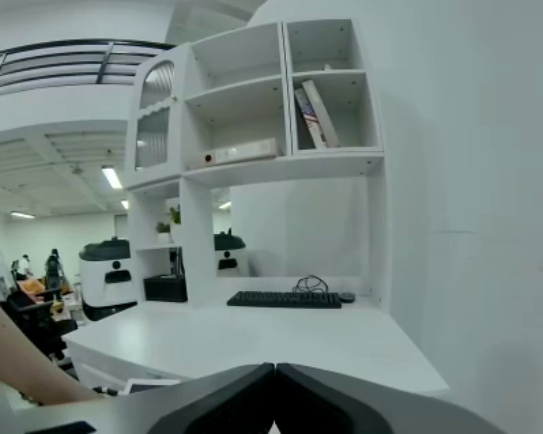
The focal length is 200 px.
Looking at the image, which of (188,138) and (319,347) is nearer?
(319,347)

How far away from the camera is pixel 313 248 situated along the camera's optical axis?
115.6 cm

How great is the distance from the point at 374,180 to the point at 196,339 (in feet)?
2.483

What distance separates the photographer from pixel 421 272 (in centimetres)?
69.4

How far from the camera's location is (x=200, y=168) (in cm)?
71.4

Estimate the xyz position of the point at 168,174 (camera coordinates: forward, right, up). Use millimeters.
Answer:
(725, -376, 164)

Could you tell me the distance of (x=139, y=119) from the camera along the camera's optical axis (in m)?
0.788

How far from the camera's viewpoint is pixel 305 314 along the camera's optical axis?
1.953ft

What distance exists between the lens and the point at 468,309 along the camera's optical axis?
1.587 ft

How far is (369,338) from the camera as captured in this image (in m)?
0.412

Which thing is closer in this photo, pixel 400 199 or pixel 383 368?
pixel 383 368

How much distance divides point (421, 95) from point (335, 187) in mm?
571

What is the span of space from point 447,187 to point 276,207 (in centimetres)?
99.1

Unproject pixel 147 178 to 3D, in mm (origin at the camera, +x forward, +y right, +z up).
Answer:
(747, -476, 162)

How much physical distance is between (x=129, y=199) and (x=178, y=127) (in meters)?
0.349

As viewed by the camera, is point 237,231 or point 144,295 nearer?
point 144,295

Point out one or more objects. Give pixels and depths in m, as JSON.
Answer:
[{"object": "keyboard", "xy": [283, 298], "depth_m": 0.718}]

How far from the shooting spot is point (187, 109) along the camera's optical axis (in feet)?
2.521
